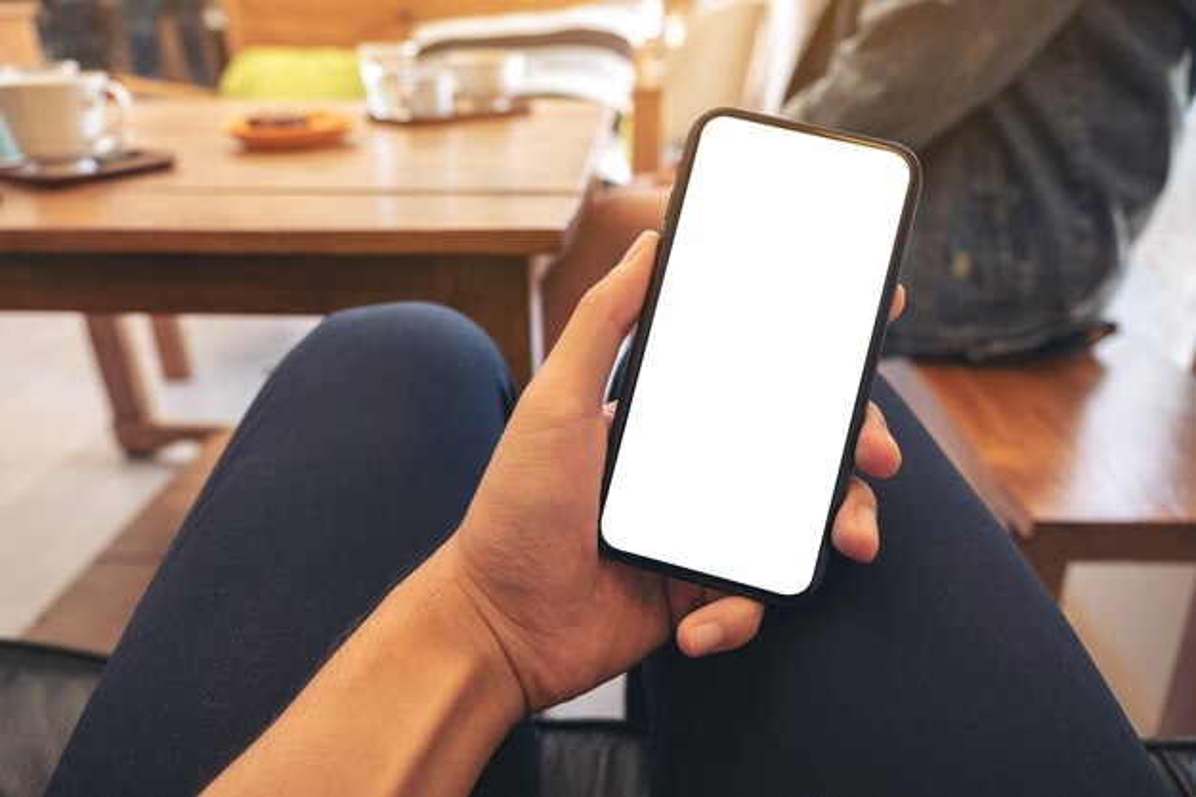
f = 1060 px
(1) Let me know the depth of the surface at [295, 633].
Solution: 32.2 centimeters
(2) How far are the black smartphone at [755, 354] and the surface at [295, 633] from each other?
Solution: 16.5 centimeters
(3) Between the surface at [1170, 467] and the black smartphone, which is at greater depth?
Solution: The surface at [1170, 467]
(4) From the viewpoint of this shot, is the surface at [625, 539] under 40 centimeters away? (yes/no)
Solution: Yes
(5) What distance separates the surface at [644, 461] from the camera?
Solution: 33.0 centimeters
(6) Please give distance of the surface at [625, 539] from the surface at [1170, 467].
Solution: 27.8 centimeters
